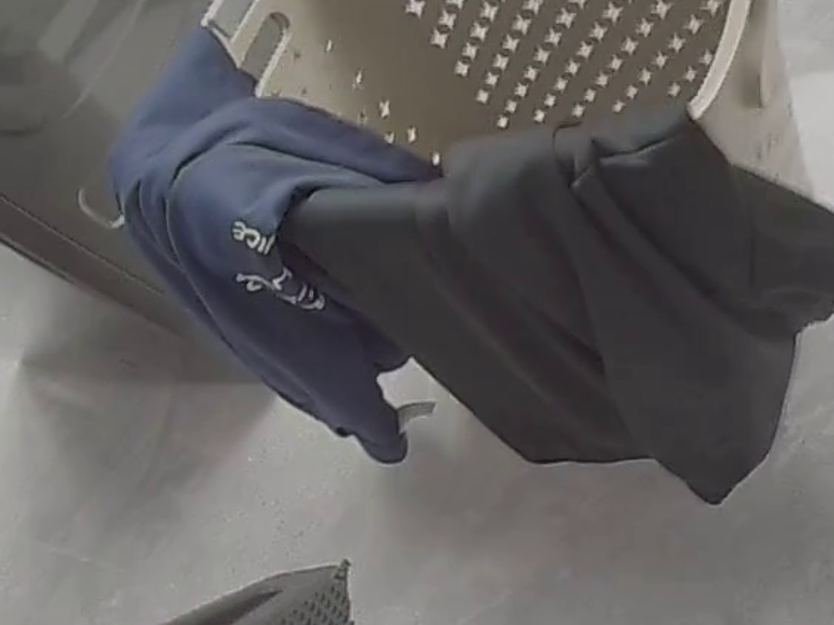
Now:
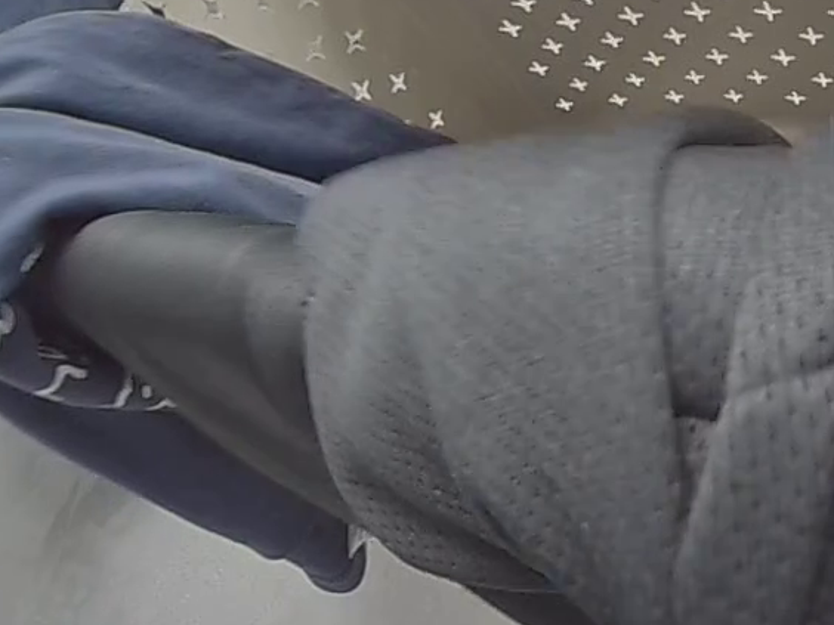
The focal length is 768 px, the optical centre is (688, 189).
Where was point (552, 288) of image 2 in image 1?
[535, 163]
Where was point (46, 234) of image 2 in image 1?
[291, 198]
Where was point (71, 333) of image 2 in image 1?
[297, 253]
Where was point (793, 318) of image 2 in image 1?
[586, 160]
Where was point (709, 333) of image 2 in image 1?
[571, 167]
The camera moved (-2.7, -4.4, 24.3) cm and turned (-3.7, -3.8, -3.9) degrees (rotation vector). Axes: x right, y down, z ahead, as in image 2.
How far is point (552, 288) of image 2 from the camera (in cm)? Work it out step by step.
Same point in image 1: (535, 163)
Lens distortion: small
With the camera's turn undone = (535, 163) rotated by (3.7, 3.8, 3.9) degrees = (591, 105)
Disparity in y = 105 - 288 = -183 px
Pixels from centre = 105 - 189 = -84 px
Depth = (focal length × move down - pixels from centre × move ahead) / disparity = (768 × (-4.4) - (-84) × 24.3) / (-183) = (-3379.2 - (-2041.2)) / (-183) = -1338 / (-183) = 7.3 cm
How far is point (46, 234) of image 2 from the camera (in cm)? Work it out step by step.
Same point in image 1: (291, 198)
Lens distortion: too large to triangulate
Depth by eye ≈ 15.2 cm
